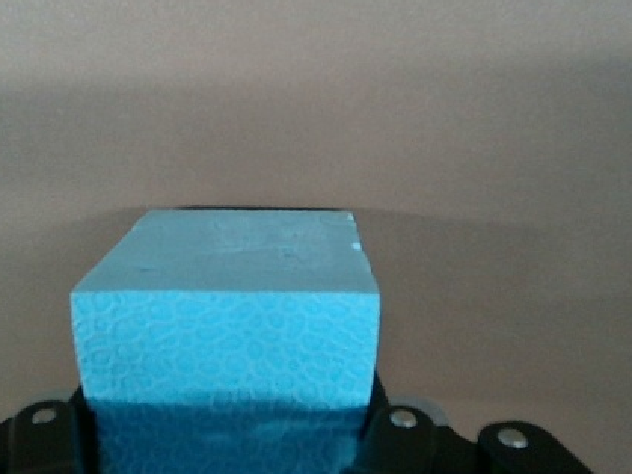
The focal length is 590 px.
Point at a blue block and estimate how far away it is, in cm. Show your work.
Position in the image: (223, 326)
Edge pixels: (79, 363), (374, 363)
Span in the image = 374 - 79 = 295 px
True span ~ 5.9 cm
Depth = focal length * true span / span in the image = 590 * 5.9 / 295 = 11.8 cm
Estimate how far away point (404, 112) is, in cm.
16.6
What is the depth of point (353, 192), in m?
0.173
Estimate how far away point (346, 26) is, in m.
0.161
